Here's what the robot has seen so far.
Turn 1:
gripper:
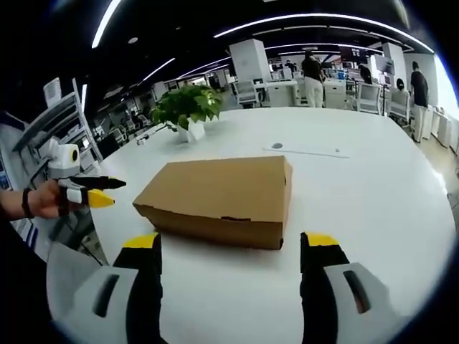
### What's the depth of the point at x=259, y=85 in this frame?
Approx. 2964 mm

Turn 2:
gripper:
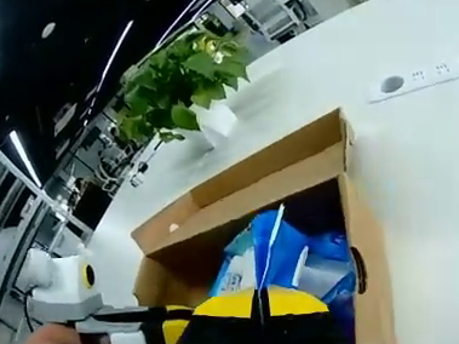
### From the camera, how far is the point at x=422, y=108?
Approx. 246 mm

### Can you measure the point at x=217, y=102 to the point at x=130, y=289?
Approx. 523 mm

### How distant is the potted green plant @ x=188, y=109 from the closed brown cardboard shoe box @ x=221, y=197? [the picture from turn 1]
Approx. 545 mm

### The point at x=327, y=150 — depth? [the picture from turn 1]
Approx. 409 mm

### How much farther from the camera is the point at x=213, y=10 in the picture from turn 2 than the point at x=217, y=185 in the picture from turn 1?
4998 mm

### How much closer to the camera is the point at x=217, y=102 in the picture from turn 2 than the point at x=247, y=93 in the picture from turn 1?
2345 mm

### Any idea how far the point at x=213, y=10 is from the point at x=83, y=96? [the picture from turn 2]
Approx. 3698 mm

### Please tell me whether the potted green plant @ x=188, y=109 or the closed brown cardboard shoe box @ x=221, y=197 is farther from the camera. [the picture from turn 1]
The potted green plant

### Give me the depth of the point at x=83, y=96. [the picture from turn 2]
Approx. 5280 mm

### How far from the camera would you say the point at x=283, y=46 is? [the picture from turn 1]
Approx. 4332 mm

